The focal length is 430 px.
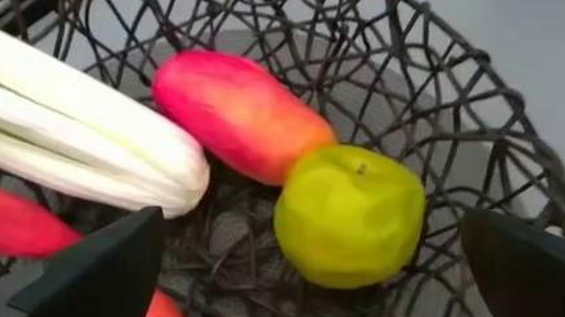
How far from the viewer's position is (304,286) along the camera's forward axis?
0.25m

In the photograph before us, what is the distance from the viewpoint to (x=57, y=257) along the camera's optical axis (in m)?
0.08

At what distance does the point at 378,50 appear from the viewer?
0.835 ft

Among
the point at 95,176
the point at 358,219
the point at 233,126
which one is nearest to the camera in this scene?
the point at 358,219

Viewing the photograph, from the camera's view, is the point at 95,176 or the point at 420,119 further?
the point at 420,119

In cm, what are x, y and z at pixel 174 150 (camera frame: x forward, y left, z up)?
(23.6, 6.0, 0.4)

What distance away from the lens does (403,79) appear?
0.843ft

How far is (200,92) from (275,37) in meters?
0.07

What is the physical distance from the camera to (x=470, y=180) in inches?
9.09

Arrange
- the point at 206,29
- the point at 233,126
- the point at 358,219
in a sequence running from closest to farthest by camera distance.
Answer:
the point at 358,219
the point at 233,126
the point at 206,29

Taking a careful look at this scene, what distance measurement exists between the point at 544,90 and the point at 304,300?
0.26 meters

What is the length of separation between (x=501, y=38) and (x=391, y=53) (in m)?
0.18

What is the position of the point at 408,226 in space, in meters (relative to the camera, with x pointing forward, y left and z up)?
(0.208, -0.061, -0.033)

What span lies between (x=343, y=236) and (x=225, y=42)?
0.17 m

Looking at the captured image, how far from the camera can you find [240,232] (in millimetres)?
270

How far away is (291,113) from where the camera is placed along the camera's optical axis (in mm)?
247

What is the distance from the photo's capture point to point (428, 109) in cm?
23.8

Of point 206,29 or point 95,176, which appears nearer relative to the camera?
point 95,176

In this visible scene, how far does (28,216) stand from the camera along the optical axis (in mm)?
212

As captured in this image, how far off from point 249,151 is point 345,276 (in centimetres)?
8.6

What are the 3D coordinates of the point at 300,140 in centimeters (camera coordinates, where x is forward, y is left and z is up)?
(24.4, -1.0, 1.1)

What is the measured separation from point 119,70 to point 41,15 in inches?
5.62

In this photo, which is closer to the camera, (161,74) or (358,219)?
(358,219)
